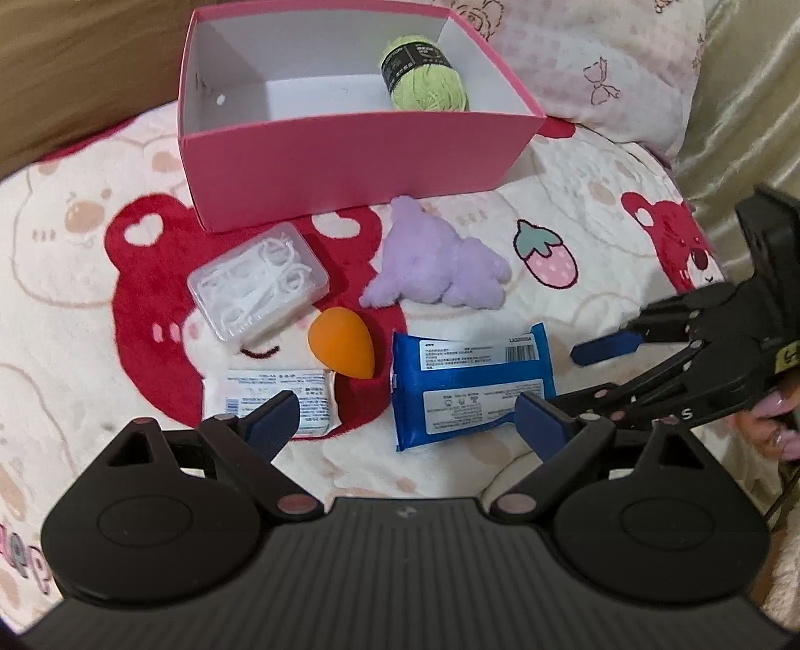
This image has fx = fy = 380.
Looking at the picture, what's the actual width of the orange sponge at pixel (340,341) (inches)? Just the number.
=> 1.6
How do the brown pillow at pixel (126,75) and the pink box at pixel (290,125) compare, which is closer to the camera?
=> pink box
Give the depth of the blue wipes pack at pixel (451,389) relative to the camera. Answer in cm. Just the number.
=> 24.7
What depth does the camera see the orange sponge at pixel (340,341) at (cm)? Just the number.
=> 23.0
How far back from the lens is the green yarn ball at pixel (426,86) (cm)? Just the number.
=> 31.4
